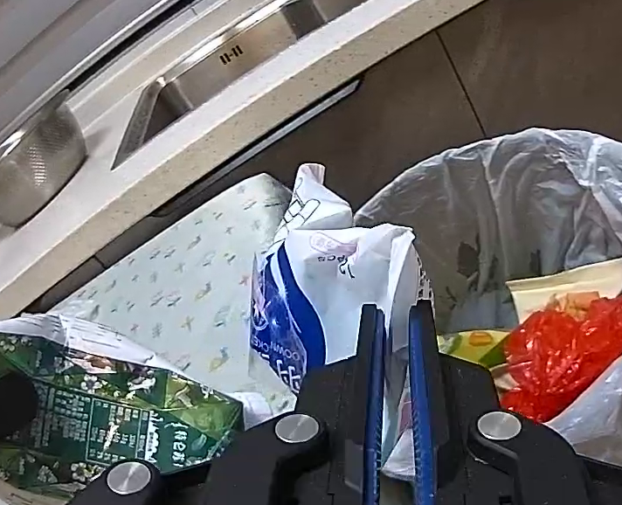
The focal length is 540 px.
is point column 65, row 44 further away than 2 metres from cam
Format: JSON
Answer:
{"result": false}
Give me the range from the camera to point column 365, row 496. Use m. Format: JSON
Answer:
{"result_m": 0.072}
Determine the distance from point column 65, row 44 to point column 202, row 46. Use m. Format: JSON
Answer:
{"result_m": 0.328}
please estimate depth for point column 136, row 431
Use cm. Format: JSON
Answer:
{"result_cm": 18.6}
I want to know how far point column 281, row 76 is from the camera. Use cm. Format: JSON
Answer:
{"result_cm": 58.4}
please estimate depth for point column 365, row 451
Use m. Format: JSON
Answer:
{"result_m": 0.080}
